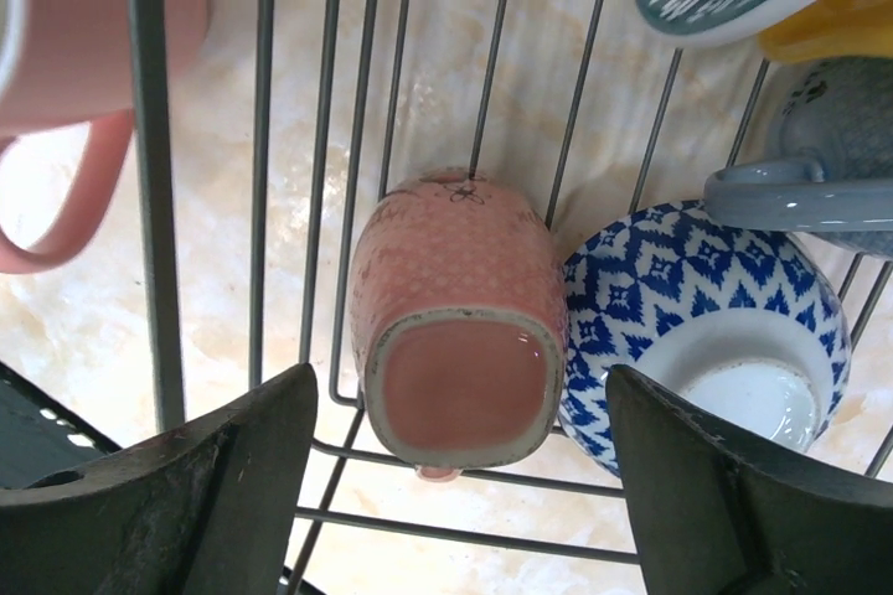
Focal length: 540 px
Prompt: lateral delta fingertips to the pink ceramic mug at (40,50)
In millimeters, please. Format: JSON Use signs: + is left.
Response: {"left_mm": 81}

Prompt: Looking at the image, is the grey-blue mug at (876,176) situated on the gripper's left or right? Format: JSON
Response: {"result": "right"}

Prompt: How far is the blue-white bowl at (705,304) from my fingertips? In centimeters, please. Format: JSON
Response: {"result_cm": 7.6}

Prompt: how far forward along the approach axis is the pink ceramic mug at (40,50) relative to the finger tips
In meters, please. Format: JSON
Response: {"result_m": 0.024}

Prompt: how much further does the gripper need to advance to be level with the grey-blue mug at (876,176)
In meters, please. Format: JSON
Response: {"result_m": 0.029}

